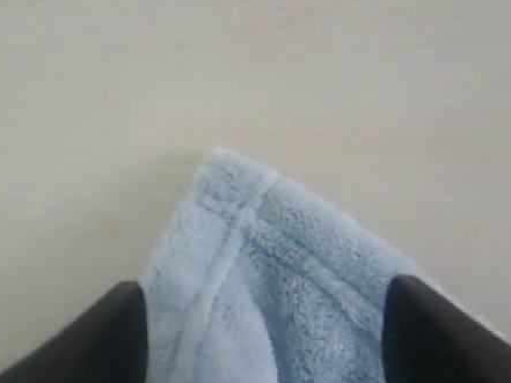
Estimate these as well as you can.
Is the pointing axis of your fingers within 8 mm of the light-blue fluffy towel near (291, 336)?
Answer:
no
How far does the hand need to go straight ahead to be even with the light-blue fluffy towel near (291, 336)?
Answer:
31 mm
